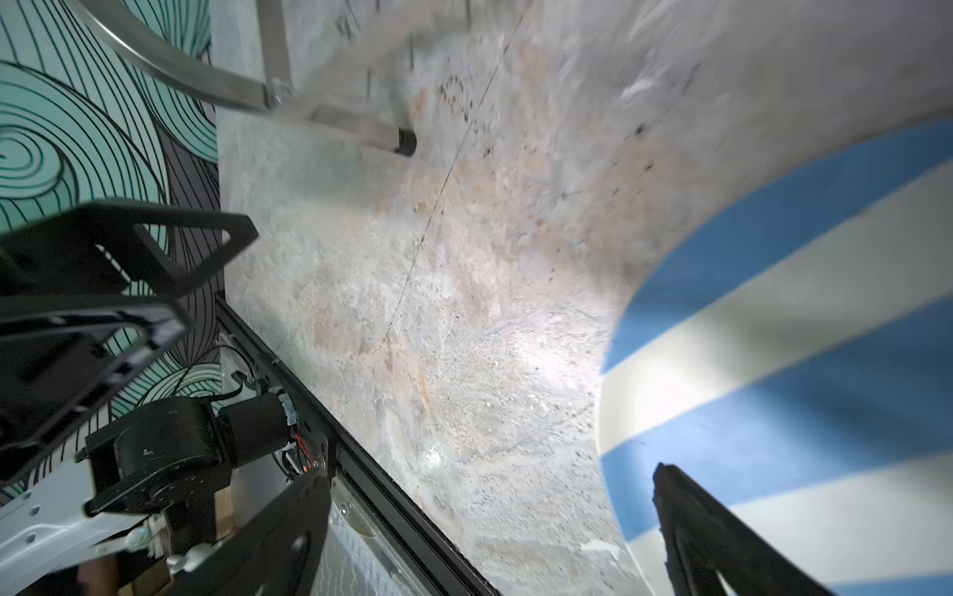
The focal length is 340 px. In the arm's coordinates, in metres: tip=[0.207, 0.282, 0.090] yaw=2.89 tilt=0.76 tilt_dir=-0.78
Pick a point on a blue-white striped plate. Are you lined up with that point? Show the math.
Blue-white striped plate: pixel (799, 335)
Where the gripper would land, going straight down: (601, 388)
Error right in the image ≈ 0.068 m
Error up in the image ≈ 0.033 m
Image right, in the arm's axes = (cos(yaw), sin(yaw)) = (cos(2.89), sin(2.89)) = (-0.969, 0.249)
Image up, in the arm's axes = (-sin(yaw), cos(yaw)) = (-0.249, -0.969)
Move = error right × image right + error up × image up = 0.068 × (-0.969, 0.249) + 0.033 × (-0.249, -0.969) = (-0.074, -0.015) m
Goal = tip + move = (0.207, 0.282) + (-0.074, -0.015) = (0.133, 0.267) m
Length of the move = √((-0.074)² + (-0.015)²) = 0.076 m
Lined up (within 0.02 m)? 0.076 ≥ 0.02, so no
